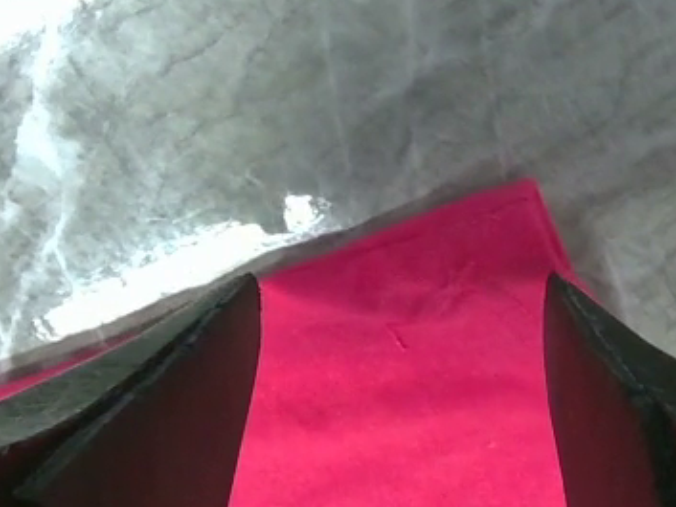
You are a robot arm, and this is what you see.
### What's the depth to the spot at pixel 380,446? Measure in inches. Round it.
~8 inches

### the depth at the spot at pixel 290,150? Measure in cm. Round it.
~16 centimeters

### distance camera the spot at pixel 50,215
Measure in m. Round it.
~0.17 meters

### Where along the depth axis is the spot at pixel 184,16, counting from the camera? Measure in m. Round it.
~0.14 meters

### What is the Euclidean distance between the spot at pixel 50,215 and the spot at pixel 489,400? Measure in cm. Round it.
~11 centimeters

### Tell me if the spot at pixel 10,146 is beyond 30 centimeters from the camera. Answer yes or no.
no

